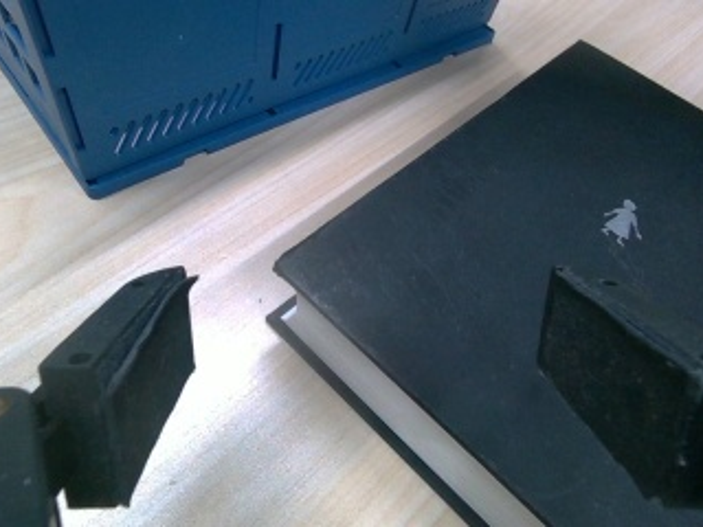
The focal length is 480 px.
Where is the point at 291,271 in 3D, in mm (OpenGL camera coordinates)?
(-17, -2, -131)

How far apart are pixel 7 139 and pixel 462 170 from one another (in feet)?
0.58

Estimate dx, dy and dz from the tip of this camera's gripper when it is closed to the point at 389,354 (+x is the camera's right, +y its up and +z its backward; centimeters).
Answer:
(0.8, -1.6, -1.0)

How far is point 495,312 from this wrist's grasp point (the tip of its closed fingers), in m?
0.05

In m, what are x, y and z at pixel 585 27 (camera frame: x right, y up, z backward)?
(0.161, 0.163, -0.339)

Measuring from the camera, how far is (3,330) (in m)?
0.14

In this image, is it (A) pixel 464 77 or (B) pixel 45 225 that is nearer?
(B) pixel 45 225

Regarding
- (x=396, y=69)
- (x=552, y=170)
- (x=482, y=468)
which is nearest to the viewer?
(x=482, y=468)

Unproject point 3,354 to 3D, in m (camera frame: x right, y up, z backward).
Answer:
(-0.106, -0.028, -0.137)

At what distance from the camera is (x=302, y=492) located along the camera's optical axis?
13.6 cm

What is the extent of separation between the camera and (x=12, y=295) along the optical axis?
14.7cm

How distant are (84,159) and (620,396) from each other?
170 mm

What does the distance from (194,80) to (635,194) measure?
16.9 centimetres

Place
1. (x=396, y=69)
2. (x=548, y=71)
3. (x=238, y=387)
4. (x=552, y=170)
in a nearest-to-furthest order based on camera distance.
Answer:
(x=238, y=387) → (x=552, y=170) → (x=548, y=71) → (x=396, y=69)

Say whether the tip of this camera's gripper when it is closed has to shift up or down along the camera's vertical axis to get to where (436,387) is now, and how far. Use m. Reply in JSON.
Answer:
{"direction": "down", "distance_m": 0.024}

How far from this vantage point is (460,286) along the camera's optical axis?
0.465 feet

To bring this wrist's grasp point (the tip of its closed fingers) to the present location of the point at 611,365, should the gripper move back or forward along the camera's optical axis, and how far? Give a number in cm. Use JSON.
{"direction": "back", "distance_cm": 3.5}

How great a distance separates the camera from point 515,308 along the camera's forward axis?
0.14 meters

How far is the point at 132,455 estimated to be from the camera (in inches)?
2.70

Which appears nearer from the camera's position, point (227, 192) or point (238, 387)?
point (238, 387)

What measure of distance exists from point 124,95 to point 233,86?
4.6cm

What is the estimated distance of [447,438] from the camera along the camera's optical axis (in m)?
0.12

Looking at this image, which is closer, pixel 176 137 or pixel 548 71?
pixel 176 137

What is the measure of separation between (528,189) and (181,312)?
131 mm

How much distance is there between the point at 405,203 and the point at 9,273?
5.23 inches

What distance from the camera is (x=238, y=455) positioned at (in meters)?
0.14

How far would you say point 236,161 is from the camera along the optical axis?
0.20 meters
